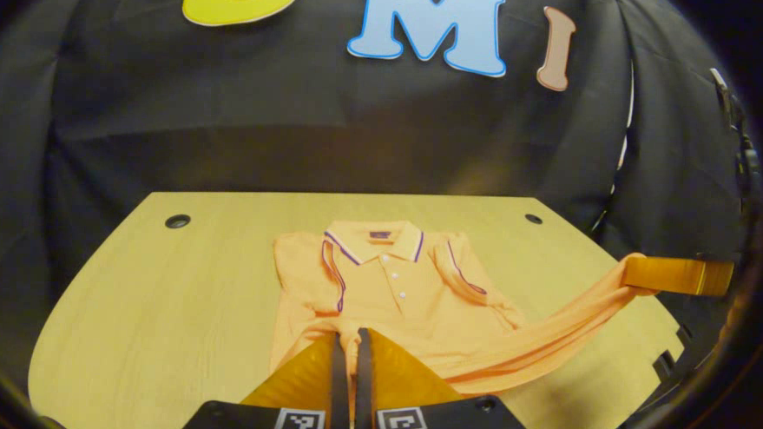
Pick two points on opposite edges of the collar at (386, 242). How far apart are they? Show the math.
Real span: about 15.6 cm
Edge pixels: (334, 242), (423, 242)
Apparent span = 423 - 334 = 89 px
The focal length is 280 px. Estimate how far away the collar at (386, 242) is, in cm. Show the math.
Depth = focal length * real span / apparent span = 280 * 15.6 / 89 = 49.1 cm
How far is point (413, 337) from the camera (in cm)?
29.2
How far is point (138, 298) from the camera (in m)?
0.295
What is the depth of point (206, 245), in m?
0.431
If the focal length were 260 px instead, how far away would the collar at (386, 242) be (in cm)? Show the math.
Depth = focal length * real span / apparent span = 260 * 15.6 / 89 = 45.6 cm
